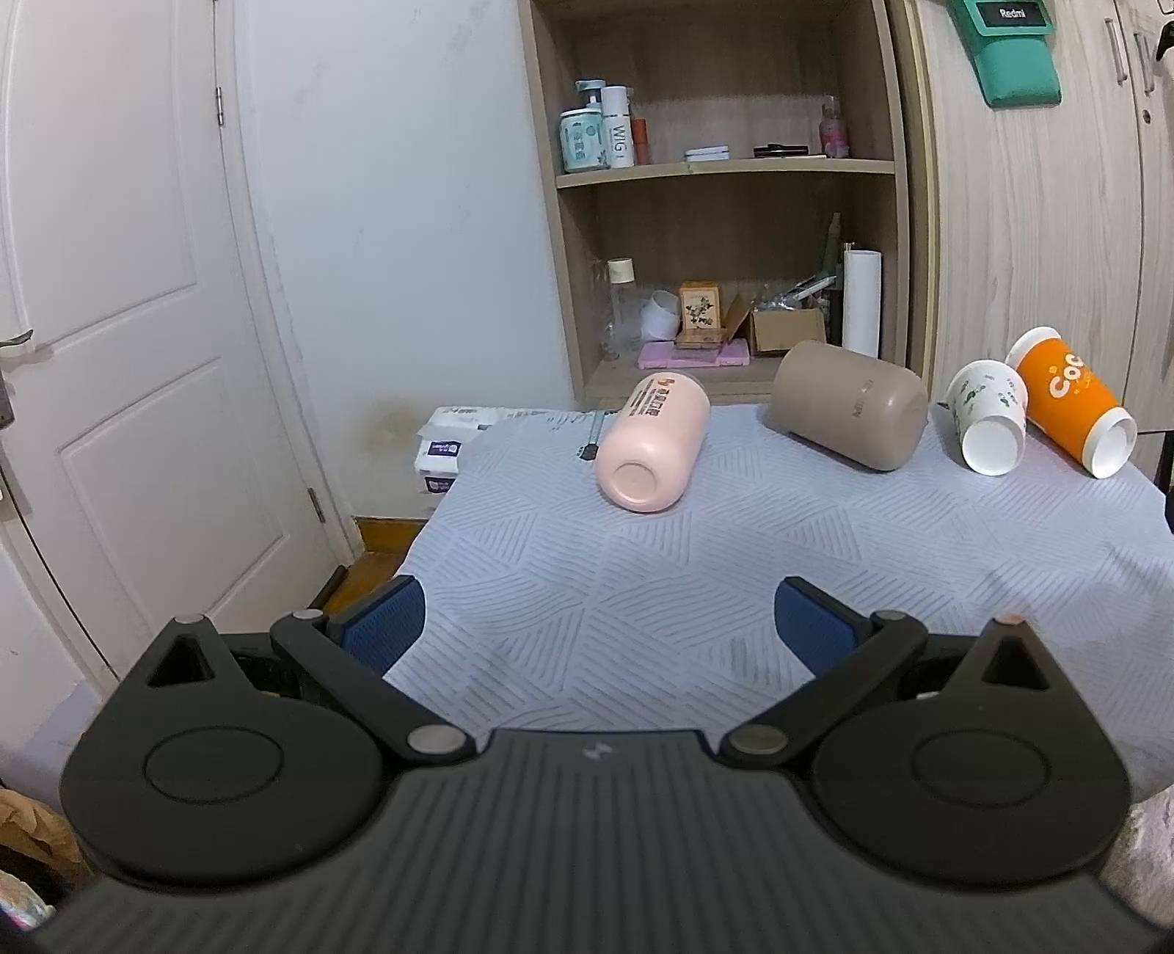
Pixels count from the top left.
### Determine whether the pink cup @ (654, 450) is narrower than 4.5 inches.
Yes

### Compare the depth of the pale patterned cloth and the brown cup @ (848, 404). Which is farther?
The brown cup

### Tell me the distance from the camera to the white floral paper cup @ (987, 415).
Approximately 12.7 inches

